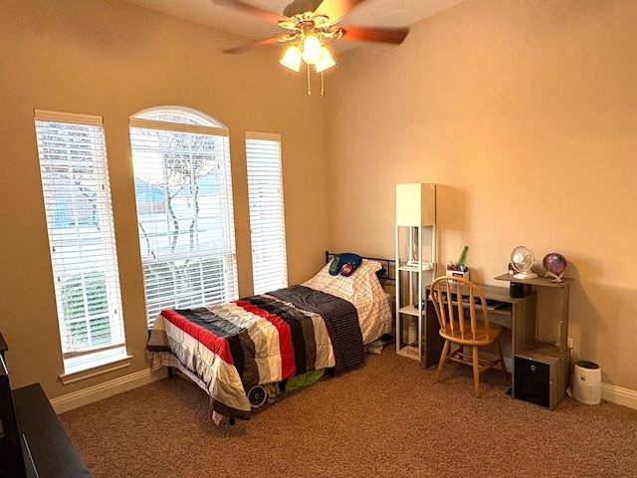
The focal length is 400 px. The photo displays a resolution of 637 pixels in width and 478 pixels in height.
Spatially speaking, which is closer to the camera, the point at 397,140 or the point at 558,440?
the point at 558,440

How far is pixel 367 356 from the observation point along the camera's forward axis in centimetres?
369

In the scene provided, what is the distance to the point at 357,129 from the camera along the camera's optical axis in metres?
4.17

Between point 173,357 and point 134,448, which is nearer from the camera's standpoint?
point 134,448

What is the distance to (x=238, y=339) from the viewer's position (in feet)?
8.89

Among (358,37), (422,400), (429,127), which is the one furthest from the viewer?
(429,127)

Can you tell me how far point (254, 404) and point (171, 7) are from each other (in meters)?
3.09

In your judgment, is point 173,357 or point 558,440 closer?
point 558,440

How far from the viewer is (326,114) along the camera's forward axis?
4465 mm

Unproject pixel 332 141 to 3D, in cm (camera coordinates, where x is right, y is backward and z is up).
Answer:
(16, -444, 108)

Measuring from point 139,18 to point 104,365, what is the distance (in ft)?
8.85

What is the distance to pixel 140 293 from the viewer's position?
3.25m

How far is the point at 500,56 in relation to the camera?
307cm

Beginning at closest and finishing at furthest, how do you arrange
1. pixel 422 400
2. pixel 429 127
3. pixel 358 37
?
pixel 358 37
pixel 422 400
pixel 429 127

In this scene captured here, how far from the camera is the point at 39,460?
5.39 ft

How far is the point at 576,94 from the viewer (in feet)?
8.99

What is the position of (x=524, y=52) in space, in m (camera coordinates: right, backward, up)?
(1.51, -2.94, 1.37)

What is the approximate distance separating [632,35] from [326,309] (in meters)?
2.78

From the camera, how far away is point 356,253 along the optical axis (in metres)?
4.37

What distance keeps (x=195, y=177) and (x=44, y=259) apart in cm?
131

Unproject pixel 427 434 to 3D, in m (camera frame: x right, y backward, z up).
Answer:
(0.68, -2.49, -1.22)

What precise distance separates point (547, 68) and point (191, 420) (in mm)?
3499

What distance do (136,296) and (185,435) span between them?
1212 millimetres
